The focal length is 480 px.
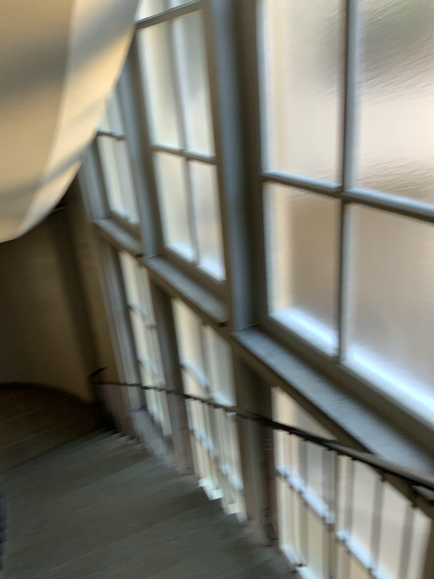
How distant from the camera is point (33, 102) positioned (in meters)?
2.73

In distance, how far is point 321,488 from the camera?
9.59 feet

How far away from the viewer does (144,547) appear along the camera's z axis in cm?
312

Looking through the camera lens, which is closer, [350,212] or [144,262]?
[350,212]

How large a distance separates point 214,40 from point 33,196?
2.45 m

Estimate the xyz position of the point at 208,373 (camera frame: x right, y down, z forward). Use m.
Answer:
(-0.07, 0.75, 4.00)

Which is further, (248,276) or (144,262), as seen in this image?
(144,262)

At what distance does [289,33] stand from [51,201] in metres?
2.93

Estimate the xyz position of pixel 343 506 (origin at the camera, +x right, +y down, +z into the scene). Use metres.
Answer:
(0.72, 1.25, 2.69)

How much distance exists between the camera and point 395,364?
237cm

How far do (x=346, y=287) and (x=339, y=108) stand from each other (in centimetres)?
77

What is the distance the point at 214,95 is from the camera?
2.55m

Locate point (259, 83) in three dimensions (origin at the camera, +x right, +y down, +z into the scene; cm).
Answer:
(23, -103, 247)

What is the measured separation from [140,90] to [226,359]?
2.22m

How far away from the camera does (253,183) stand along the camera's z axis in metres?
2.62

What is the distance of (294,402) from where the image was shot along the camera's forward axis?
2.62 meters

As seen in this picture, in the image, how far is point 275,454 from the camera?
11.0 feet

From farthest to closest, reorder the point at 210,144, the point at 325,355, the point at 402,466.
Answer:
the point at 210,144 > the point at 325,355 > the point at 402,466

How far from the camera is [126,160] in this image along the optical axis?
403cm

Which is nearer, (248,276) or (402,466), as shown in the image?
(402,466)

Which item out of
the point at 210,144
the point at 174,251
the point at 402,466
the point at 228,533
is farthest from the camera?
the point at 174,251

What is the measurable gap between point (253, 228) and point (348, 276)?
0.76 m

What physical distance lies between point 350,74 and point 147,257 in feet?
8.63
